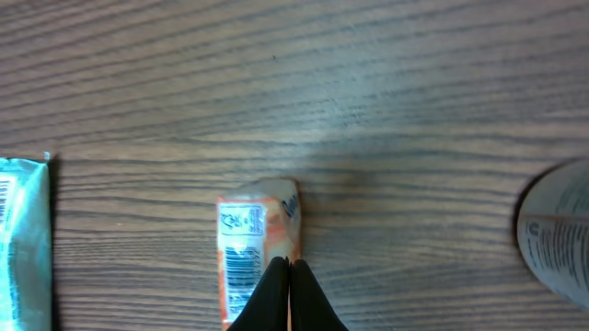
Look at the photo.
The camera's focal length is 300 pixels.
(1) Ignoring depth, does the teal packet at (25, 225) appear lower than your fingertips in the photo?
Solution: no
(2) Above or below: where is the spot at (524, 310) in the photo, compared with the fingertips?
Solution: below
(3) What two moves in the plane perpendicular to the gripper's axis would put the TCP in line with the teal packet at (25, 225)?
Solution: left: 0.144 metres, down: 0.025 metres
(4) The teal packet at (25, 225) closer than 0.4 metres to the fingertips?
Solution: yes
